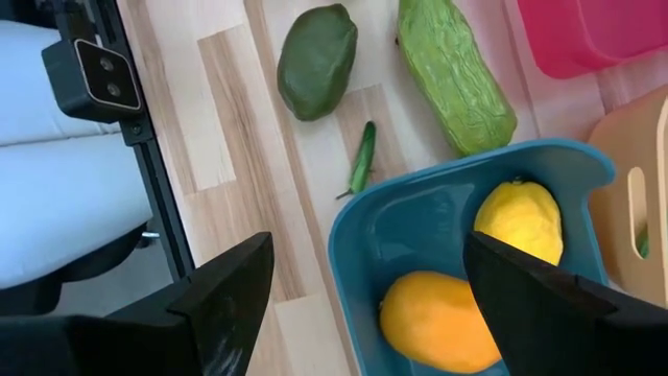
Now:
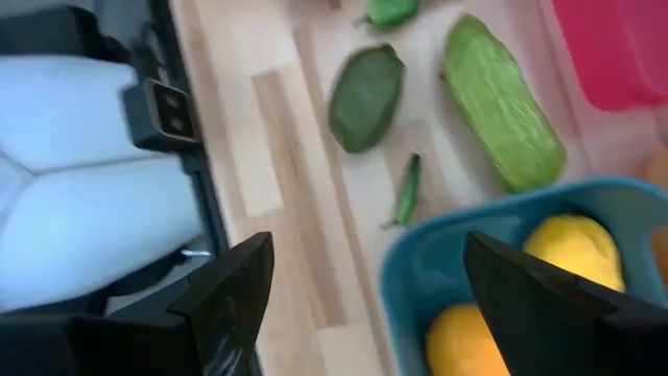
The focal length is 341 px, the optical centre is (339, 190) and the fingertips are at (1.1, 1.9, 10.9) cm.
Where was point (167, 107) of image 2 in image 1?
[102, 70]
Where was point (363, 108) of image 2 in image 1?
[315, 73]
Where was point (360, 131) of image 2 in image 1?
[313, 97]
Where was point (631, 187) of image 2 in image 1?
[573, 149]
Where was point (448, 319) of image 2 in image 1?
[402, 286]
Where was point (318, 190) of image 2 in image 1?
[271, 160]
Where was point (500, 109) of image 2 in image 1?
[452, 74]
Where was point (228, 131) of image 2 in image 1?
[173, 98]
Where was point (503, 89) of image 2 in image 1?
[455, 53]
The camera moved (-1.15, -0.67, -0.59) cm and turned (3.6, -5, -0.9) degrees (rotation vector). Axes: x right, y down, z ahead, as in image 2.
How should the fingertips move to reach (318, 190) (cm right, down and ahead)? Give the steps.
Same point in image 1: (271, 160)
Lens distortion: small
Corrected for the turn = (271, 160) rotated by (-3.6, 5, 0.9) degrees = (302, 181)
Disparity in x = 302 - 318 = -16 px
Pixels from centre = 302 - 339 = -37 px
Depth = (focal length × move right - pixels from centre × move ahead) / disparity = (341 × (-1.15) - (-37) × (-0.59)) / (-16) = (-392.15 - 21.83) / (-16) = -413.98 / (-16) = 25.9 cm
Right of the camera = (x - centre x) × depth / focal length = (318 - 339) × 25.9 / 341 = -1.6 cm
Down from the camera = (y - centre y) × depth / focal length = (190 - 190) × 25.9 / 341 = 0.0 cm
Offset = (right, down, depth) - fingertips = (-1.6, 0.0, 25.9) - (1.1, 1.9, 10.9) = (-2.7, -1.9, 15.0) cm
Would the fingertips close on that exact spot? no
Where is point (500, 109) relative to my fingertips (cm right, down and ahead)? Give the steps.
Same point in image 1: (452, 74)
Lens distortion: small
Corrected for the turn = (452, 74) rotated by (-3.6, 5, 0.9) degrees = (485, 96)
Disparity in x = 485 - 500 = -15 px
Pixels from centre = 485 - 339 = 146 px
Depth = (focal length × move right - pixels from centre × move ahead) / disparity = (341 × (-1.15) - 146 × (-0.59)) / (-15) = (-392.15 - (-86.14)) / (-15) = -306.01 / (-15) = 20.4 cm
Right of the camera = (x - centre x) × depth / focal length = (500 - 339) × 20.4 / 341 = 9.6 cm
Down from the camera = (y - centre y) × depth / focal length = (109 - 190) × 20.4 / 341 = -4.8 cm
Offset = (right, down, depth) - fingertips = (9.6, -4.8, 20.4) - (1.1, 1.9, 10.9) = (8.5, -6.7, 9.5) cm
Would the fingertips close on that exact spot? no
